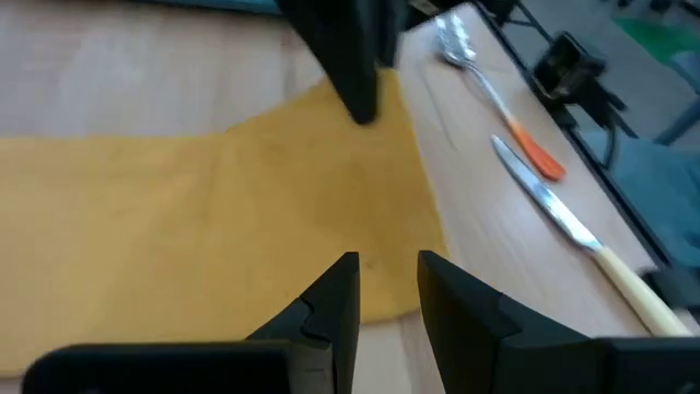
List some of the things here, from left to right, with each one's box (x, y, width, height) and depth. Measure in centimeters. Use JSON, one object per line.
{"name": "yellow cloth", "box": [0, 72, 444, 304], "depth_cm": 16.4}
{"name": "spoon with orange handle", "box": [466, 63, 99, 119], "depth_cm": 26.8}
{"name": "knife with cream handle", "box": [491, 136, 200, 200], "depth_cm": 19.9}

